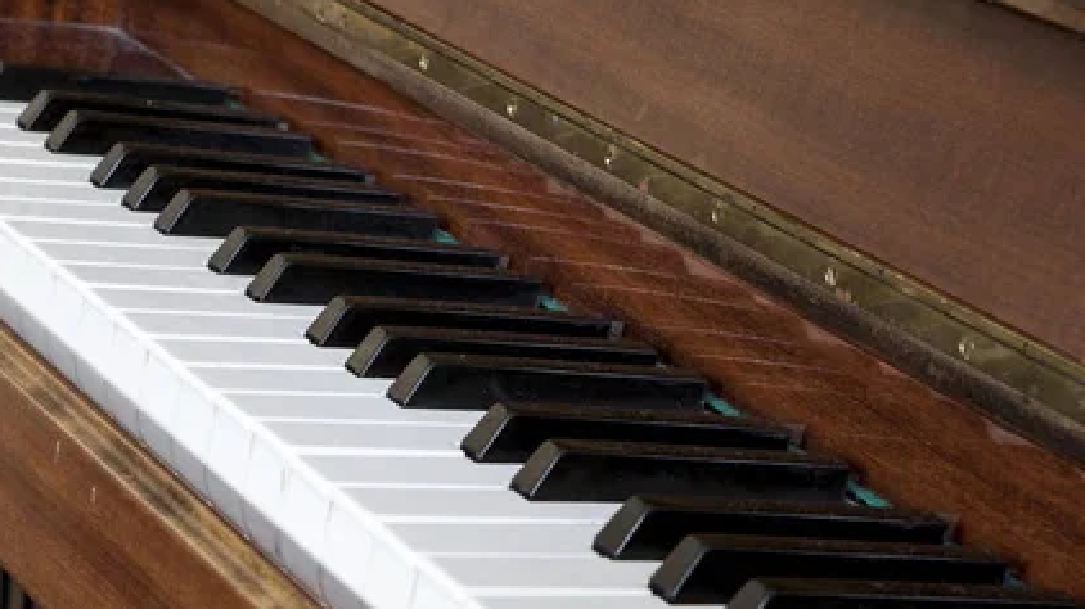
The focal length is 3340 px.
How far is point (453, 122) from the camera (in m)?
0.948
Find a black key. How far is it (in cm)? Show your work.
Pixel: (757, 517)
Edge pixels: (602, 528), (952, 522)
Span in the image = √((952 − 602)² + (528 − 522)²) = 350 px
True span ≈ 8.0 cm
Distance from the camera = focal length × true span ÷ span in the image = 3340 × 8.0 ÷ 350 = 76.3 cm
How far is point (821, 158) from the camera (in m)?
0.840
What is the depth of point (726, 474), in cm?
79.4
